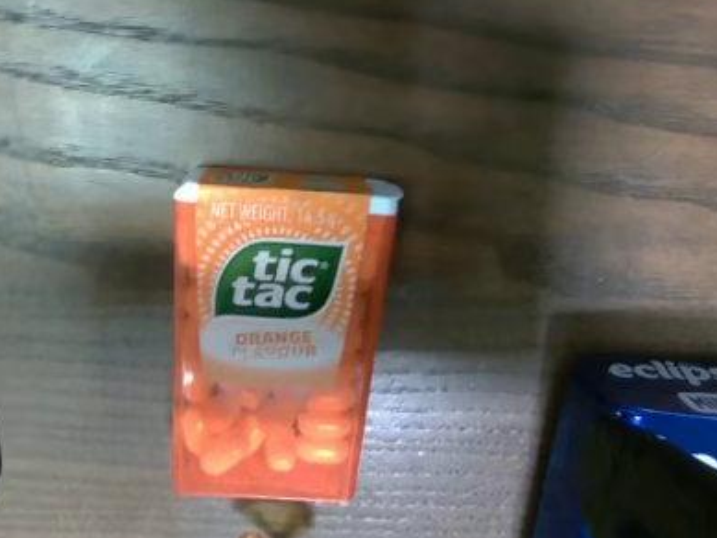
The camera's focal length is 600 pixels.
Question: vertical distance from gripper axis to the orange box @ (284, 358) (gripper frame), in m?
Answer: 0.003 m up.

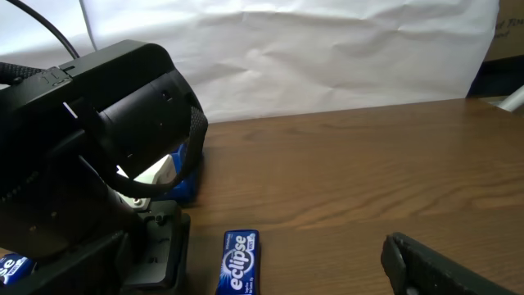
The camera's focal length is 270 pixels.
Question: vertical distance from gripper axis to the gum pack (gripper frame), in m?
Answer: 0.147 m down.

